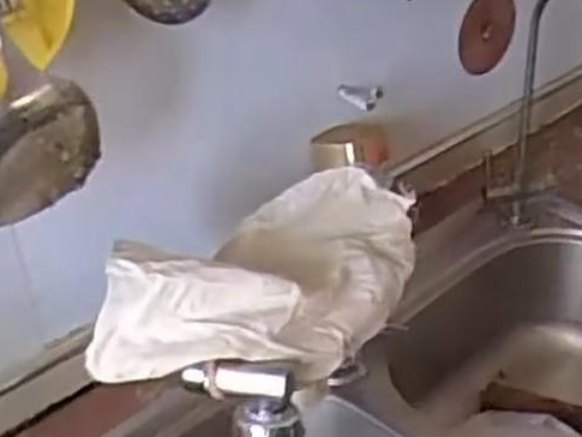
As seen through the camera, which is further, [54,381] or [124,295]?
[54,381]

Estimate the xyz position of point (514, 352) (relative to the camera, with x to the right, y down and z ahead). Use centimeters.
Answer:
(25.1, 15.2, 97.9)

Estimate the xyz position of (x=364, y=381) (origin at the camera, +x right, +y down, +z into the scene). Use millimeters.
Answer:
(64, 141, 773)

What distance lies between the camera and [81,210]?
79.4 centimetres

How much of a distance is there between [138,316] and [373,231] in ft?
0.68

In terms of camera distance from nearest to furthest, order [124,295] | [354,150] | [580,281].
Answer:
1. [124,295]
2. [354,150]
3. [580,281]

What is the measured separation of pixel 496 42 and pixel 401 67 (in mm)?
120

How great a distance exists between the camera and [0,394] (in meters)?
0.75

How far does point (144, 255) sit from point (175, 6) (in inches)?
7.91

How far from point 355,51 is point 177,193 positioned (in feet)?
0.95

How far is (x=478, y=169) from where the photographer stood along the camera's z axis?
1054 mm

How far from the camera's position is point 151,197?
0.82 m

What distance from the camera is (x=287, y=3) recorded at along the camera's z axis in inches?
34.95

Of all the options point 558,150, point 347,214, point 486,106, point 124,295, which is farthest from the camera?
point 558,150

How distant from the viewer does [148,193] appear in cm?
81.1

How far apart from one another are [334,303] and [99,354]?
0.16 meters

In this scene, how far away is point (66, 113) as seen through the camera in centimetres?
60.3

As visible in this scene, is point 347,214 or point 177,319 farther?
point 347,214

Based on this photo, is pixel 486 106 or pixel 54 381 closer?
pixel 54 381

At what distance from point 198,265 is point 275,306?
5.7cm

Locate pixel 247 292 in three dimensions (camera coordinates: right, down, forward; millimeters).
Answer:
(-27, 49, 601)

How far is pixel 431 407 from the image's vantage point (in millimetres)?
933

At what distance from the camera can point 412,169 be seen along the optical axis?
3.288 feet
